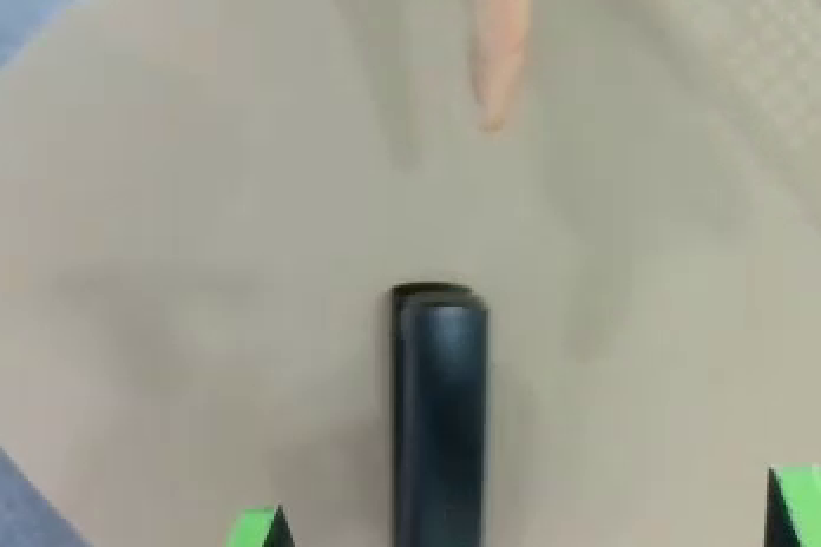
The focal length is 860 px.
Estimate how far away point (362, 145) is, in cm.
34.7
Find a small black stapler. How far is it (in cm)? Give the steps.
Position in the image: (439, 435)
Opposite edges: (392, 438), (484, 438)
Span in the image = 484 - 392 = 92 px
Physical span ~ 3.4 cm
Depth = focal length * physical span / span in the image = 860 * 3.4 / 92 = 31.8 cm
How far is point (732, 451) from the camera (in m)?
0.363
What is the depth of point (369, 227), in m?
0.345
